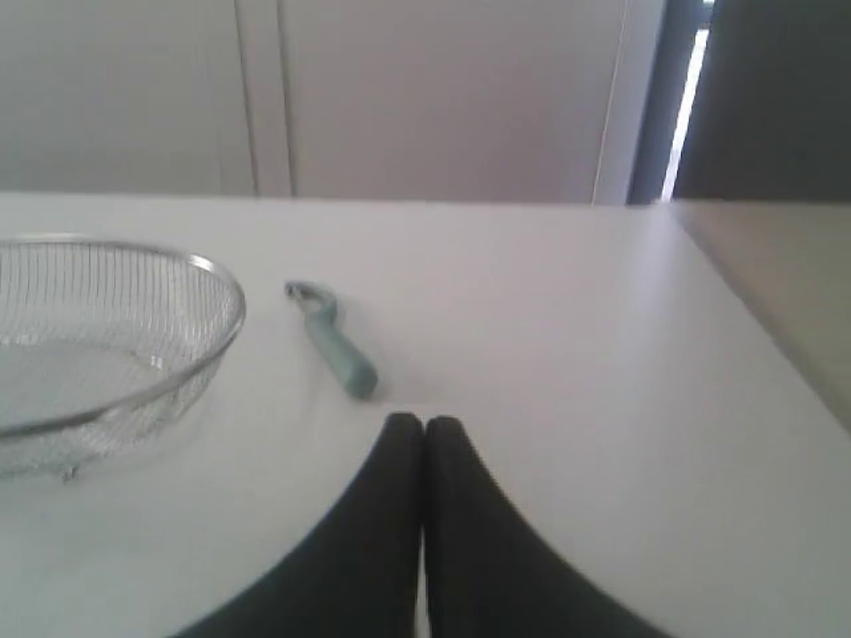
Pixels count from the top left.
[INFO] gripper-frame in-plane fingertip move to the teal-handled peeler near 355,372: Left 41 millimeters, down 132 millimeters.
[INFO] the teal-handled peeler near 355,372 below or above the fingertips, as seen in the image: Above.
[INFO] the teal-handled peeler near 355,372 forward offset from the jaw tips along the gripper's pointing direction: 288 millimeters.
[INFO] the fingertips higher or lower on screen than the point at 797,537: Higher.
